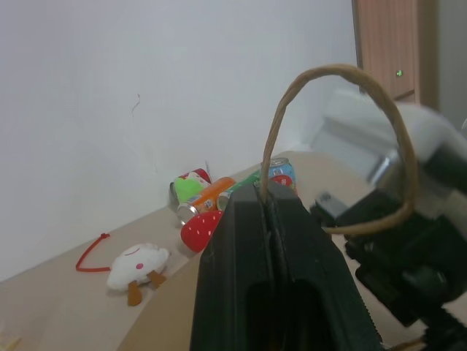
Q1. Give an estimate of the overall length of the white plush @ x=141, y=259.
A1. 0.090 m.

